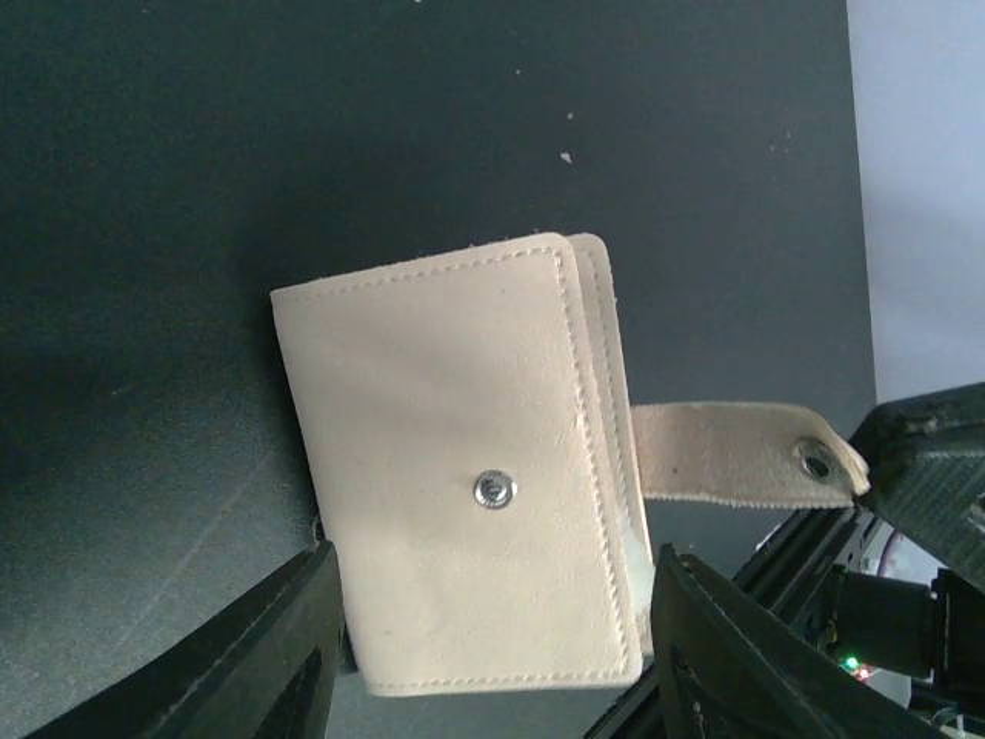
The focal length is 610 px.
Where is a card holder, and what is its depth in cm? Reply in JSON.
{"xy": [484, 461], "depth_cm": 13.1}
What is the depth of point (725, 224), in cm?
34.4
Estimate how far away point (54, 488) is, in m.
0.11
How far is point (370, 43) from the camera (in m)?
0.17
